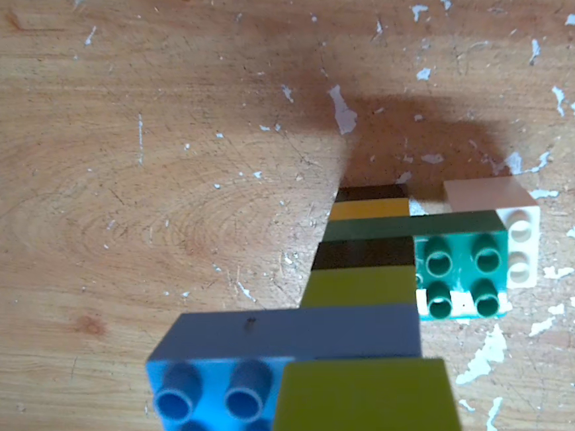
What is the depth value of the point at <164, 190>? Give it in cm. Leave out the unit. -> 22.3
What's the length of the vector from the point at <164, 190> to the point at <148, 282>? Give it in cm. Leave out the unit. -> 4.9
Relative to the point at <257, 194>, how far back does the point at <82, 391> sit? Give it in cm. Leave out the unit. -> 6.3
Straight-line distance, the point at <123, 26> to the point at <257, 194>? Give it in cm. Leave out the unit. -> 8.5
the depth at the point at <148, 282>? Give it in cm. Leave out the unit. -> 24.2
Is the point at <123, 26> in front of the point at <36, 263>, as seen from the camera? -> yes
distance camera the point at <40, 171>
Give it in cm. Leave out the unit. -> 23.3
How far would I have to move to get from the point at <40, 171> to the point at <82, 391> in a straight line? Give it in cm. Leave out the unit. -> 12.2
